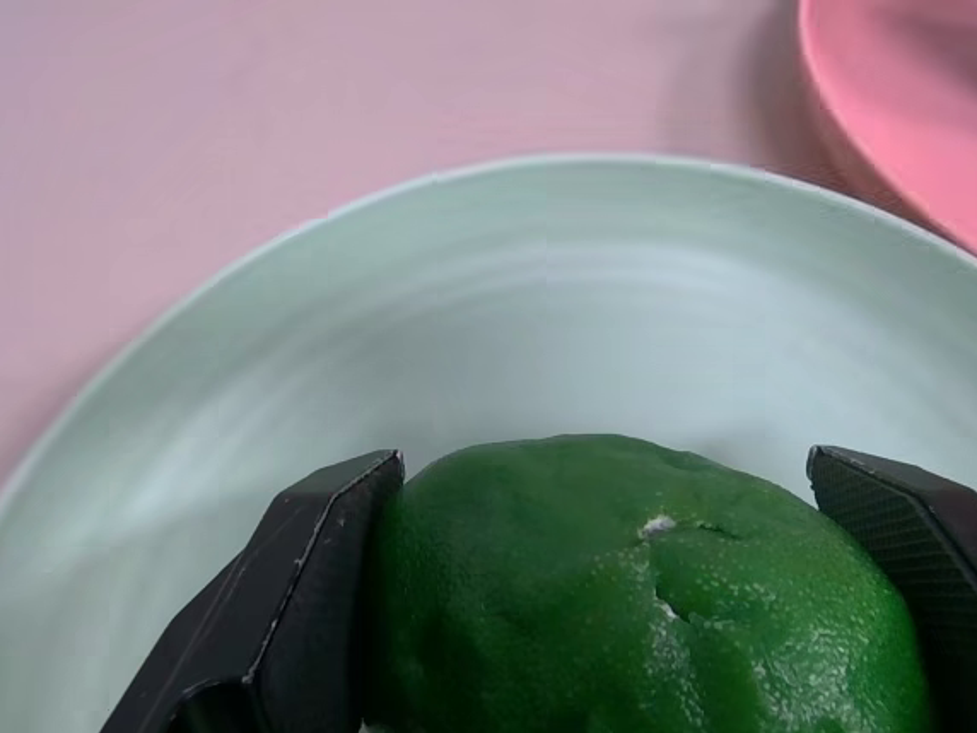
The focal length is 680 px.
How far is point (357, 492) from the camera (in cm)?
8.3
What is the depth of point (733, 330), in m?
0.144
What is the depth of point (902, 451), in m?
0.130
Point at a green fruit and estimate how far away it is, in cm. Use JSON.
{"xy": [627, 633], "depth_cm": 6.3}
